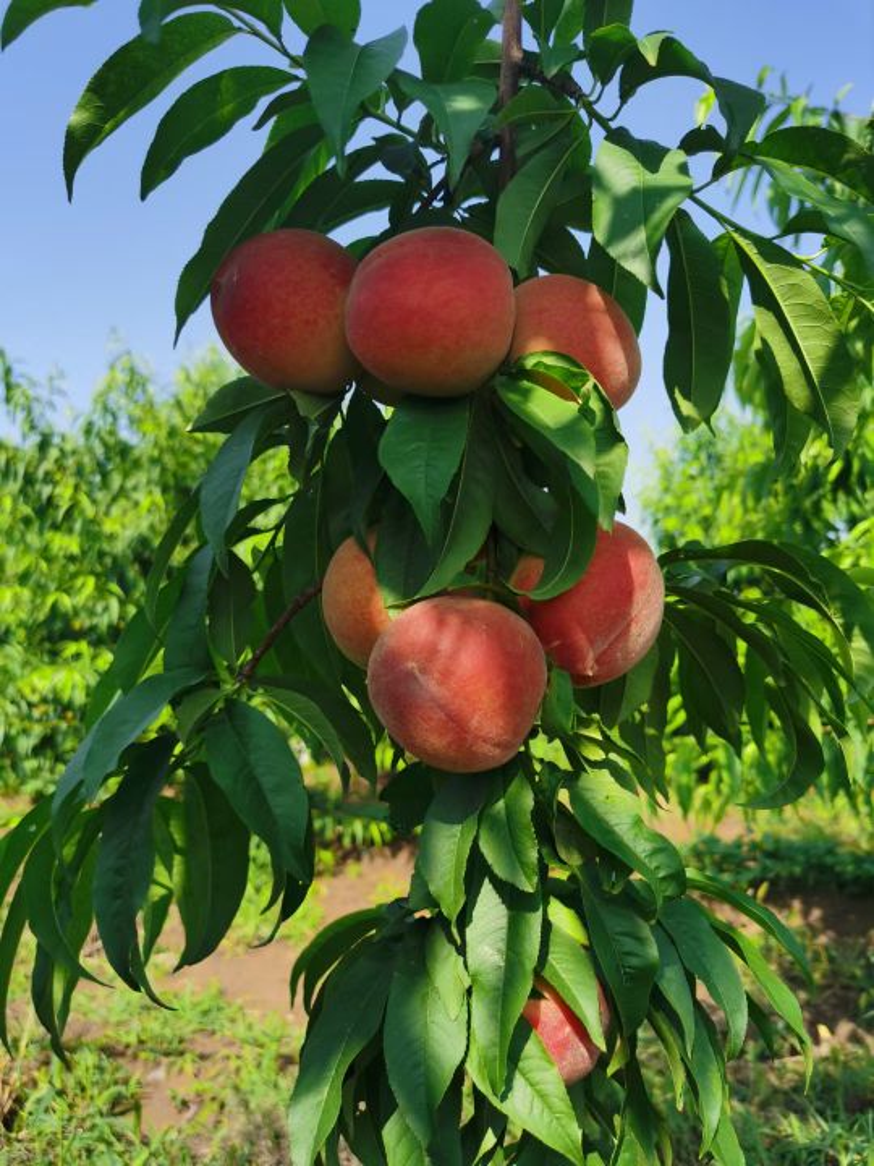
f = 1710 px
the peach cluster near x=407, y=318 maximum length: 18.6 centimetres.
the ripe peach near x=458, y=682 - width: 7.5 centimetres.
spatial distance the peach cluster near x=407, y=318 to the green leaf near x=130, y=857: 26.9 centimetres.
